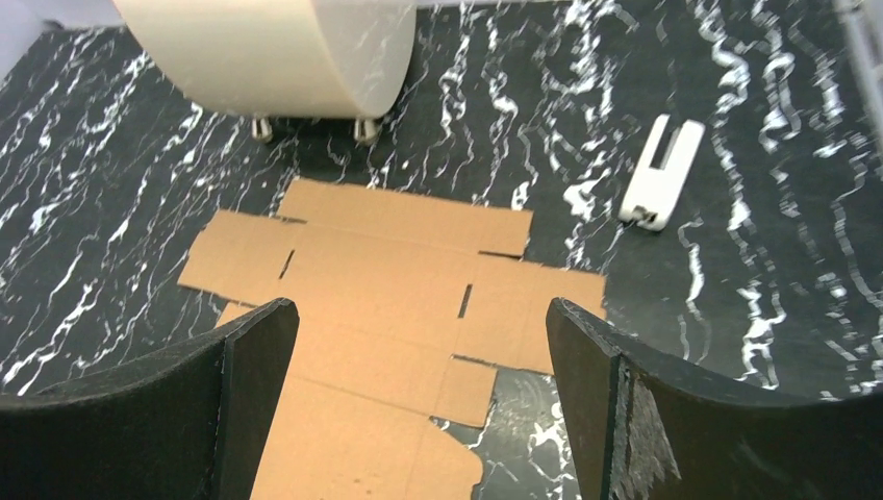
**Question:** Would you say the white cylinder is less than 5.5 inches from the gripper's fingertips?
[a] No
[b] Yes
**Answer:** a

